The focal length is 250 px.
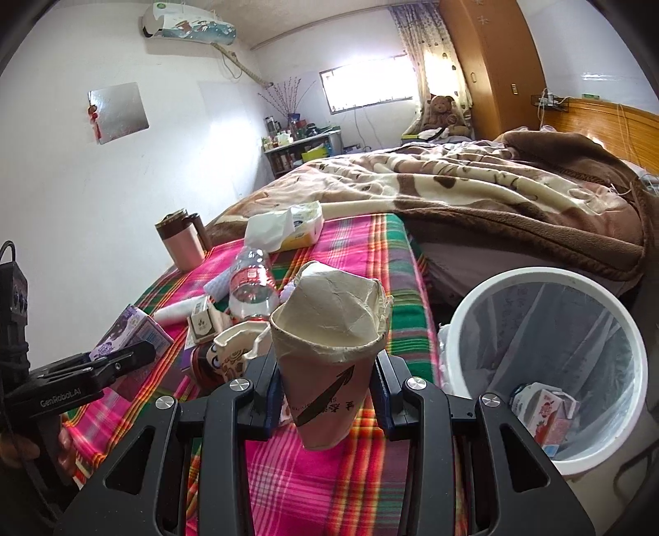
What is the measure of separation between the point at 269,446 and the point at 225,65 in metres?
2.75

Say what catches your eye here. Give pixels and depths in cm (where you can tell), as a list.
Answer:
- clear plastic bottle (252, 284)
- round white waste bin (547, 363)
- crumpled brown paper cup (329, 355): 7.7 cm
- small carton (543, 412)

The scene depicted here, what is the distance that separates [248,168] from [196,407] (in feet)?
7.83

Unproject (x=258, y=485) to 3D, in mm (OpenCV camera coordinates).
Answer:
(-48, 155, 133)

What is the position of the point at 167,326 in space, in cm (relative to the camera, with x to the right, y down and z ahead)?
(-25.5, 8.6, 35.7)

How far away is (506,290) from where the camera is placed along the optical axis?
0.797ft

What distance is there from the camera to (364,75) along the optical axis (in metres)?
2.03

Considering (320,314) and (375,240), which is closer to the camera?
(320,314)

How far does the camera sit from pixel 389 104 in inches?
84.79

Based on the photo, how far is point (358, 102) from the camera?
7.307ft

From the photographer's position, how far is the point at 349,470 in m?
0.14

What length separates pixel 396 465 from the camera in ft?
0.42

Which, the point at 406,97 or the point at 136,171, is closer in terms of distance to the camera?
the point at 136,171

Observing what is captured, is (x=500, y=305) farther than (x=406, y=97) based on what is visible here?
No

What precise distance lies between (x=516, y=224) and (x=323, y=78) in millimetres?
2670

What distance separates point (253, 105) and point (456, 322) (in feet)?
9.10

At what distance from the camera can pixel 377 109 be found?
7.287 ft

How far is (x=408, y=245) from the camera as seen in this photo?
1.249 ft
